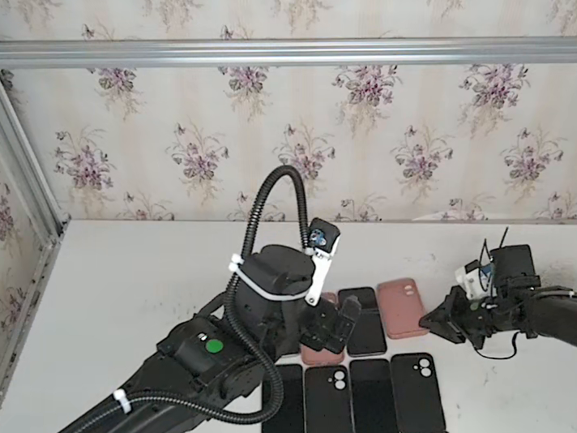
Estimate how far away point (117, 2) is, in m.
0.969
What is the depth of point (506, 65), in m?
1.055
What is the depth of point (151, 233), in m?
1.260
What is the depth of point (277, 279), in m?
0.541
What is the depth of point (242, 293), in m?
0.561
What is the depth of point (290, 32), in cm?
101.4
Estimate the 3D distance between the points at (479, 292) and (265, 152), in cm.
50.0
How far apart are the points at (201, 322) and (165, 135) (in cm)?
69.5
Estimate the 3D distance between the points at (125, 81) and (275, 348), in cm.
71.9
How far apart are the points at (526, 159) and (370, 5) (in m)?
0.454
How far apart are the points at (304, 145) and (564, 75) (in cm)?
49.4
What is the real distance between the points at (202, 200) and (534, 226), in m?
0.709
